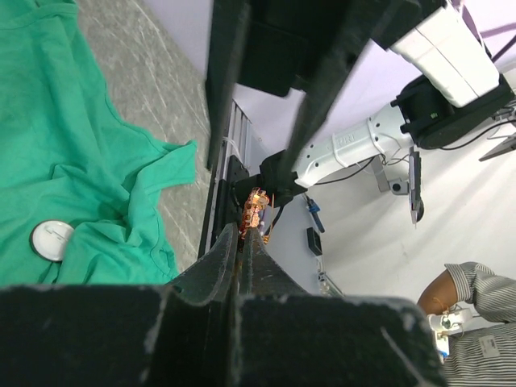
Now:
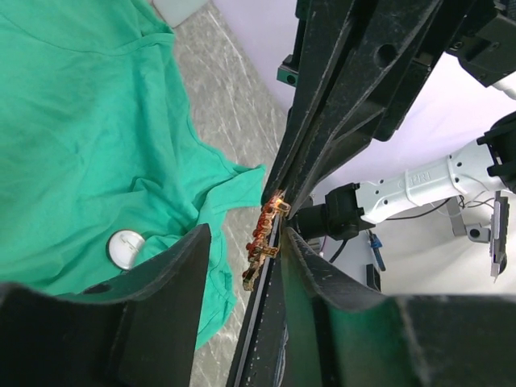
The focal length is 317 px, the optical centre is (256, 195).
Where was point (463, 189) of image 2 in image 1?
[381, 147]
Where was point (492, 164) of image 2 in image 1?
[403, 122]
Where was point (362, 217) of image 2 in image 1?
[296, 181]
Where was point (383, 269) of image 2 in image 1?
[322, 231]
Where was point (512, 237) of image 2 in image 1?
[427, 187]
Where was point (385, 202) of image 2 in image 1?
[316, 165]
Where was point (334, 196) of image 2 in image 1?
[268, 163]
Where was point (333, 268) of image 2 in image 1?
on the gripper
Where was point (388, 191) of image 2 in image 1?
[318, 154]
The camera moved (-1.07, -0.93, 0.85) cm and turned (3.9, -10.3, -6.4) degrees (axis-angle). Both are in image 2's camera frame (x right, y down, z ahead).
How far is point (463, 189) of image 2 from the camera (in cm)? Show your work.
In image 1: (381, 147)
Lens distortion: small
Without the rotation = (381, 147) rotated by (-3.9, 10.3, 6.4) degrees = (455, 184)
Disparity in x = 455 − 463 = -8 px, too small to triangulate
Depth ≈ 42.9 cm
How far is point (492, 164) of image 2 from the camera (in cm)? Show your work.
In image 1: (403, 122)
Lens distortion: small
Without the rotation = (403, 122) rotated by (-3.9, 10.3, 6.4) degrees = (484, 159)
Disparity in x = 484 − 492 = -8 px, too small to triangulate
Depth ≈ 39.8 cm
